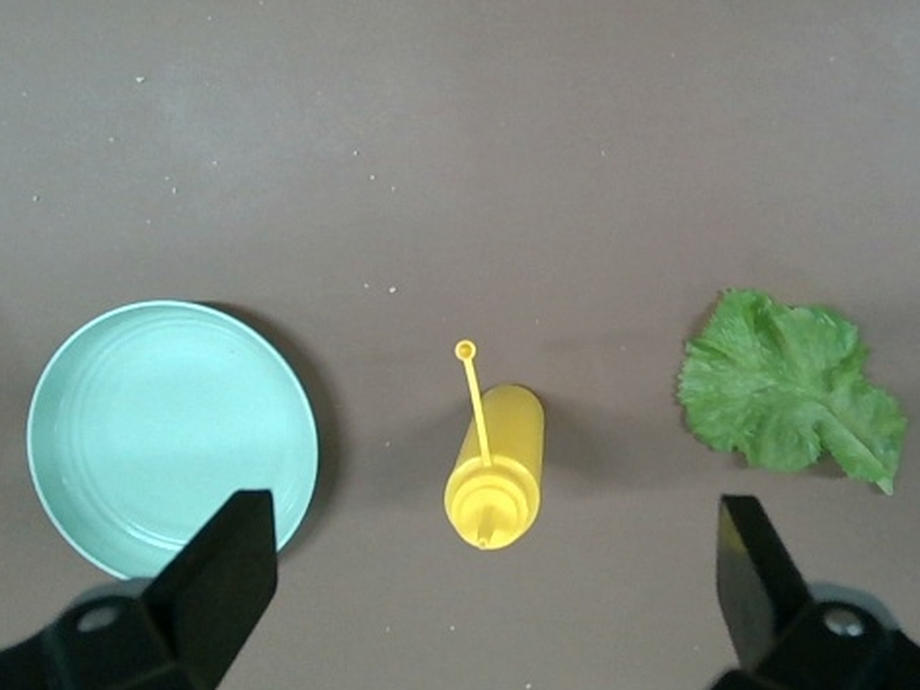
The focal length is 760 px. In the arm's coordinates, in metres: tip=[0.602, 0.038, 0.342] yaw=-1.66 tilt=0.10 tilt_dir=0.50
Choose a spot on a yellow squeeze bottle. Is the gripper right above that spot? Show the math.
Yellow squeeze bottle: pixel (496, 478)
Spot straight below the gripper: (561, 306)
Offset right in the picture ≈ -0.027 m
Offset up in the picture ≈ -0.065 m
Picture right, in the arm's axes = (cos(yaw), sin(yaw)) = (cos(-1.66), sin(-1.66)) = (-0.089, -0.996)
Picture up, in the arm's axes = (-sin(yaw), cos(yaw)) = (0.996, -0.089)
Move = offset right * picture right + offset up * picture up = -0.027 * (-0.089, -0.996) + (-0.065) * (0.996, -0.089) = (-0.062, 0.033) m
Goal = tip + move = (0.602, 0.038) + (-0.062, 0.033) = (0.540, 0.071) m
Distance to move = sqrt((-0.062)^2 + 0.033^2) = 0.070 m
Lined up (within 0.02 m)? 0.070 >= 0.02, so no
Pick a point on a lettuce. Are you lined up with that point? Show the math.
Lettuce: pixel (776, 390)
Spot straight below the gripper: (561, 306)
Offset right in the picture ≈ 0.142 m
Offset up in the picture ≈ -0.057 m
Picture right, in the arm's axes = (cos(yaw), sin(yaw)) = (cos(-1.66), sin(-1.66)) = (-0.089, -0.996)
Picture up, in the arm's axes = (-sin(yaw), cos(yaw)) = (0.996, -0.089)
Move = offset right * picture right + offset up * picture up = 0.142 * (-0.089, -0.996) + (-0.057) * (0.996, -0.089) = (-0.069, -0.136) m
Goal = tip + move = (0.602, 0.038) + (-0.069, -0.136) = (0.533, -0.098) m
Distance to move = sqrt((-0.069)^2 + (-0.136)^2) = 0.153 m
Lined up (within 0.02 m)? 0.153 >= 0.02, so no
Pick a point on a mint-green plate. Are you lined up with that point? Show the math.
Mint-green plate: pixel (166, 410)
Spot straight below the gripper: (561, 306)
Offset right in the picture ≈ -0.275 m
Offset up in the picture ≈ -0.070 m
Picture right, in the arm's axes = (cos(yaw), sin(yaw)) = (cos(-1.66), sin(-1.66)) = (-0.089, -0.996)
Picture up, in the arm's axes = (-sin(yaw), cos(yaw)) = (0.996, -0.089)
Move = offset right * picture right + offset up * picture up = -0.275 * (-0.089, -0.996) + (-0.070) * (0.996, -0.089) = (-0.045, 0.280) m
Goal = tip + move = (0.602, 0.038) + (-0.045, 0.280) = (0.557, 0.318) m
Distance to move = sqrt((-0.045)^2 + 0.280^2) = 0.284 m
Lined up (within 0.02 m)? 0.284 >= 0.02, so no
